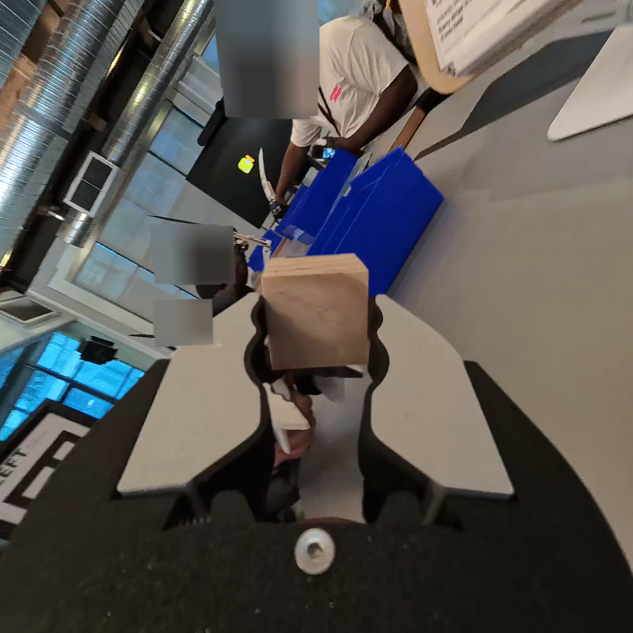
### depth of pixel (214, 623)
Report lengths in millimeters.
approx. 42 mm

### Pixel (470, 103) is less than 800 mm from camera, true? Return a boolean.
true

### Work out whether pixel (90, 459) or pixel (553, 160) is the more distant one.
pixel (553, 160)

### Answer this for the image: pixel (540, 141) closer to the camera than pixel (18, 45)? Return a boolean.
true

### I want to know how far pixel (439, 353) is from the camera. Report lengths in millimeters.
approx. 95 mm

